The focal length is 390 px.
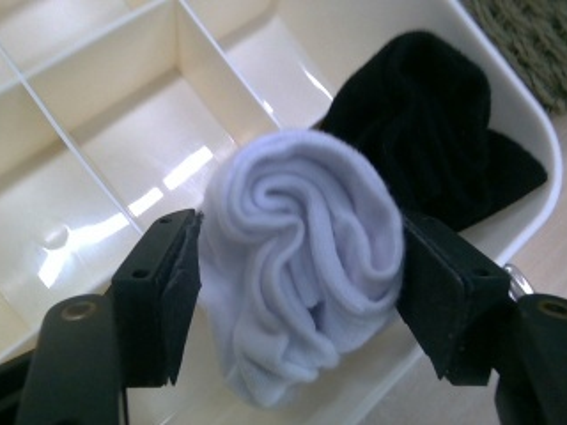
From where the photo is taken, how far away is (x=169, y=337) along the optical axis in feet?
0.233

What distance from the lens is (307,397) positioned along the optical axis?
0.325 ft

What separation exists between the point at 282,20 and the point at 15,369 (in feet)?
0.584

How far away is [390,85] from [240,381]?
0.308 feet

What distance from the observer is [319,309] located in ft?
0.316

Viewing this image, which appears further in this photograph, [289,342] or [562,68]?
[562,68]

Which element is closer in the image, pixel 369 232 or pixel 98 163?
pixel 369 232

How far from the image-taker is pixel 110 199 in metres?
0.154

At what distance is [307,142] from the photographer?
3.53 inches

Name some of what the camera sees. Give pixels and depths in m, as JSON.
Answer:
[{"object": "black sock", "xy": [426, 133], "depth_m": 0.123}, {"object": "rolled white sock", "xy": [298, 257], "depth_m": 0.097}]

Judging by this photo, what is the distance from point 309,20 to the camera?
0.172 meters

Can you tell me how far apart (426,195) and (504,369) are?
62 millimetres

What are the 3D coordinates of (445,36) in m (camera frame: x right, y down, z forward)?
(0.052, -0.057, 0.127)

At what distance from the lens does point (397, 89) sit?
0.117 metres

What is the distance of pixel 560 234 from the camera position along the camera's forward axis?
0.220 metres

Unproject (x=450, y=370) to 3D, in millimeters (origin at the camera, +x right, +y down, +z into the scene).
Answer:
(31, 30, 73)

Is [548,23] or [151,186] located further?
[548,23]
